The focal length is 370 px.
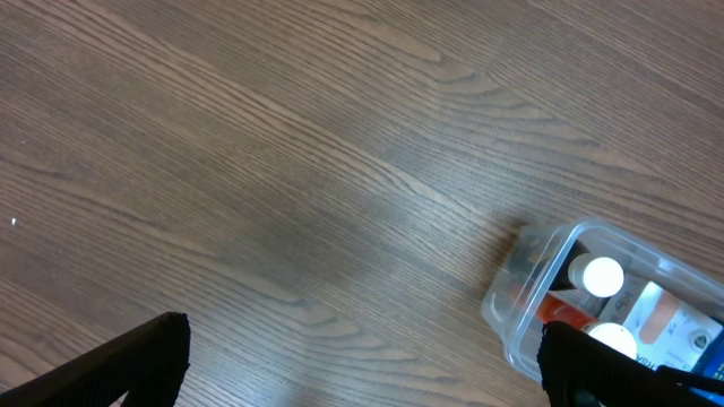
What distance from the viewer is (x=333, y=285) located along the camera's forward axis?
371mm

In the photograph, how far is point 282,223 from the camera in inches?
14.46

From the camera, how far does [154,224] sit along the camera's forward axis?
0.363 m

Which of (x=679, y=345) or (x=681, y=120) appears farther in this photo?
(x=681, y=120)

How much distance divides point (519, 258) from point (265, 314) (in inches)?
10.21

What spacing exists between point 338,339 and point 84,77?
14.27 inches

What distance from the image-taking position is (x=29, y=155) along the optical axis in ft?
1.175

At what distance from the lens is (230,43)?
361 millimetres

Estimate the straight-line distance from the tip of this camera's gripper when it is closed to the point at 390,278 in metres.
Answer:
0.281

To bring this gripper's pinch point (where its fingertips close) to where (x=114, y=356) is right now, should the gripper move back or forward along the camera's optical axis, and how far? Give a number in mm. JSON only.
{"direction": "back", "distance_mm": 27}

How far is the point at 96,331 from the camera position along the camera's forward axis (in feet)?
1.197

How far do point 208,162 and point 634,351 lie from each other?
37.7 cm

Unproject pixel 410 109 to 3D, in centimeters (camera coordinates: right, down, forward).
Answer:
(4.6, -9.6, 36.8)

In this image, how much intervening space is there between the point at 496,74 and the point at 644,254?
21.0 cm

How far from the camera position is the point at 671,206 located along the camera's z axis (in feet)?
1.244

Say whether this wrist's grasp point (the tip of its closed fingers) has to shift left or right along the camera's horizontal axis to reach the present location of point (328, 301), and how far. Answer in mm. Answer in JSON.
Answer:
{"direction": "left", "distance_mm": 34}

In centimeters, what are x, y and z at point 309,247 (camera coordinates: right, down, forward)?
(-5.4, 4.3, 36.9)

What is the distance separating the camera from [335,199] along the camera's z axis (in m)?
0.368

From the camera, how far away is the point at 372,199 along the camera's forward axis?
0.369m

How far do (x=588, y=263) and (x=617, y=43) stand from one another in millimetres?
257

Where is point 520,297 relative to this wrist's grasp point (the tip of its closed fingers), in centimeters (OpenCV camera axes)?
(12.6, 4.1, 19.6)

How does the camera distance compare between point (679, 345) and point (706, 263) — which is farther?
point (706, 263)

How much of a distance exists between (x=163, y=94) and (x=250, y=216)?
14.8 centimetres

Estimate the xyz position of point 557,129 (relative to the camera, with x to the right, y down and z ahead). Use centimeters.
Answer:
(19.8, -7.7, 37.3)
